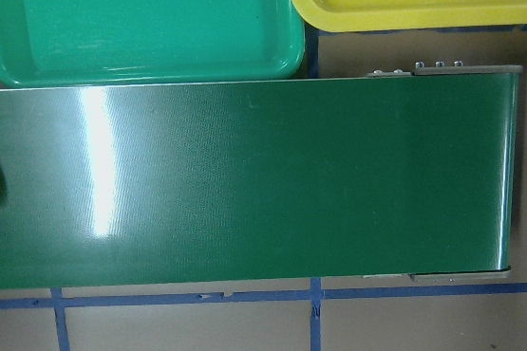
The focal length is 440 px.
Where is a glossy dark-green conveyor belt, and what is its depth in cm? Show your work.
Pixel: (220, 181)
Edges: (255, 81), (262, 277)
Apparent size = √((262 − 255)² + (277 − 81)²) = 196 px
Physical size ≈ 14.7 cm
Depth = focal length × physical size / apparent size = 440 × 14.7 / 196 = 33.0 cm
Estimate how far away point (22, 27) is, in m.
0.36
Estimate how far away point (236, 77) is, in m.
0.36
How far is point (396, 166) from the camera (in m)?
0.33
